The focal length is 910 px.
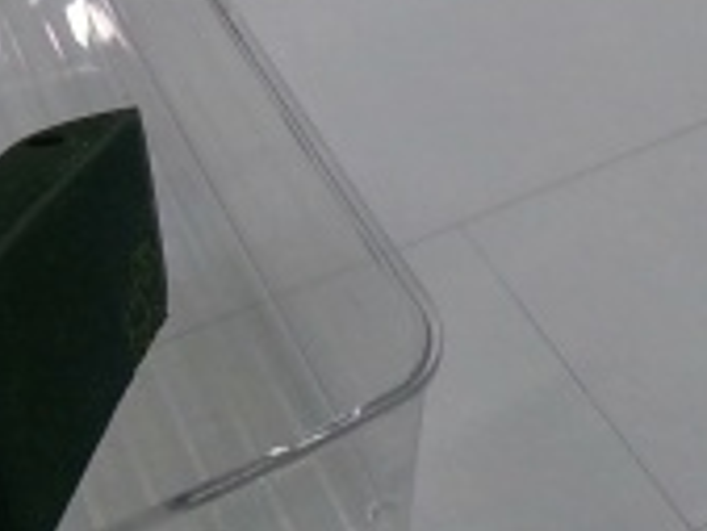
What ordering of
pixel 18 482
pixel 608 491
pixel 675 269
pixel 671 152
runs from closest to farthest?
1. pixel 18 482
2. pixel 608 491
3. pixel 675 269
4. pixel 671 152

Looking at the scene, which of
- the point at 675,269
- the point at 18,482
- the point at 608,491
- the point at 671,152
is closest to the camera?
the point at 18,482

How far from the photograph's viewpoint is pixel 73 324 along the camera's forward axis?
0.09m

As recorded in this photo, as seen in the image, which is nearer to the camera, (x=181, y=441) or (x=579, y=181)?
(x=181, y=441)

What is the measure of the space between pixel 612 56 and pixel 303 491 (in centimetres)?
16.3

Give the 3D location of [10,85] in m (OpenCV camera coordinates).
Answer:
(-0.091, -0.049, 0.257)

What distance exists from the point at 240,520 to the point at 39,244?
0.11 meters

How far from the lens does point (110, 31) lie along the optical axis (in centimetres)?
27.2

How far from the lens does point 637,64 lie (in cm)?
26.4

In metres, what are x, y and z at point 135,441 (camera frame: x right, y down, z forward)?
(-0.043, 0.035, 0.190)

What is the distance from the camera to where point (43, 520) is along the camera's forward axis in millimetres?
82

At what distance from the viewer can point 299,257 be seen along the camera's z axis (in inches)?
8.68

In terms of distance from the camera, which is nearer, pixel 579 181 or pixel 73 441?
pixel 73 441

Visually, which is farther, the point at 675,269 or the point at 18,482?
the point at 675,269

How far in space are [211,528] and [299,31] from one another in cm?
15.3

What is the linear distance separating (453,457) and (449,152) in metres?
0.09

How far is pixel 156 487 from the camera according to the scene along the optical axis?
18.3 centimetres

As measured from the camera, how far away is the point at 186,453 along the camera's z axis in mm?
188

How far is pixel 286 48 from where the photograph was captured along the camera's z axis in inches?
10.53

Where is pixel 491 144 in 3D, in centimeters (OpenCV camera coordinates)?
(3.8, -3.3, 24.3)

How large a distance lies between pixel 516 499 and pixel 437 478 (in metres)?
0.02

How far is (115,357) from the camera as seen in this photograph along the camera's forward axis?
9.5 cm

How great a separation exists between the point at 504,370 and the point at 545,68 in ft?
0.35
